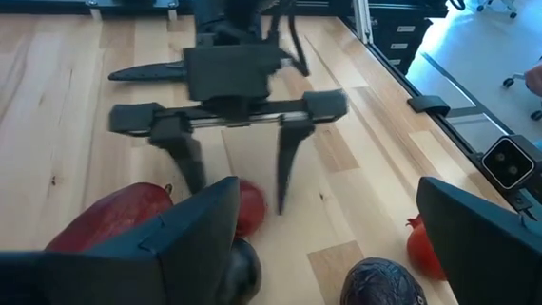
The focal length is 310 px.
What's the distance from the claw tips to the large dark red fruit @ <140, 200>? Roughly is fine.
15 centimetres
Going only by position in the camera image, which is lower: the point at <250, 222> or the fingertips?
the point at <250, 222>
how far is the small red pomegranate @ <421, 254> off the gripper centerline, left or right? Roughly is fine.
right by 8 centimetres
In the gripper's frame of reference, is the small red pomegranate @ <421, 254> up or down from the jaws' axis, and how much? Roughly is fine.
down by 11 centimetres
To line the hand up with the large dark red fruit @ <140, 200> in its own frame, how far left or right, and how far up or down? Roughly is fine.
left by 12 centimetres / down by 5 centimetres
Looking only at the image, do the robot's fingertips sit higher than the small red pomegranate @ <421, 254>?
yes
